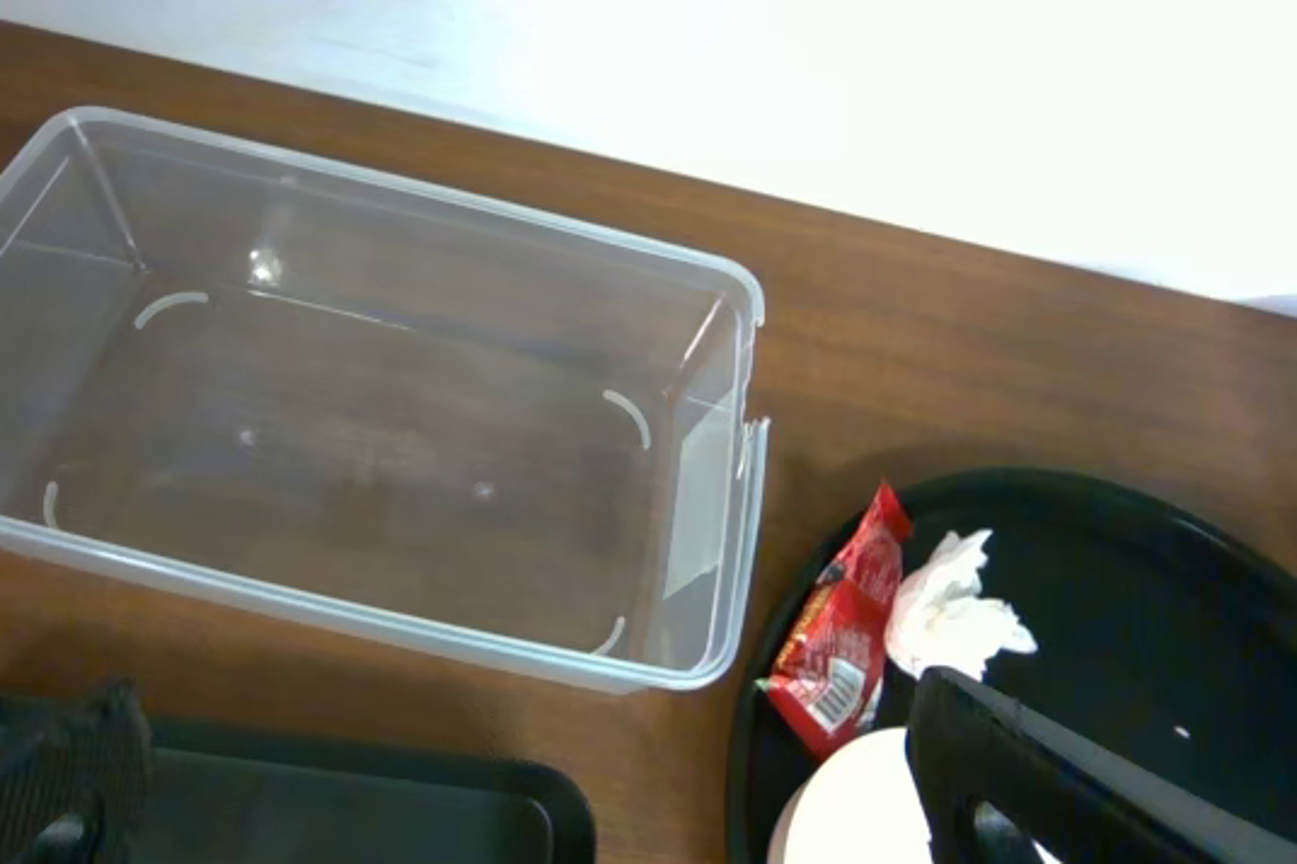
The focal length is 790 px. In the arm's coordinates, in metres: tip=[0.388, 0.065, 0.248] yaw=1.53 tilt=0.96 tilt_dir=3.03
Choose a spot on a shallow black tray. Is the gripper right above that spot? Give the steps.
Shallow black tray: pixel (1165, 615)
Where the gripper would land: (457, 817)
Offset right in the picture ≈ 0.357 m
Offset up in the picture ≈ 0.099 m
Picture right, in the arm's axes = (cos(yaw), sin(yaw)) = (cos(1.53), sin(1.53)) = (0.041, 0.999)
Picture up, in the arm's axes = (-sin(yaw), cos(yaw)) = (-0.999, 0.041)
Move = offset right × picture right + offset up × picture up = 0.357 × (0.041, 0.999) + 0.099 × (-0.999, 0.041) = (-0.084, 0.361) m
Goal = tip + move = (0.388, 0.065) + (-0.084, 0.361) = (0.304, 0.426) m
Distance to move = √((-0.084)² + 0.361²) = 0.371 m
Lined up (within 0.02 m)? 0.371 ≥ 0.02, so no
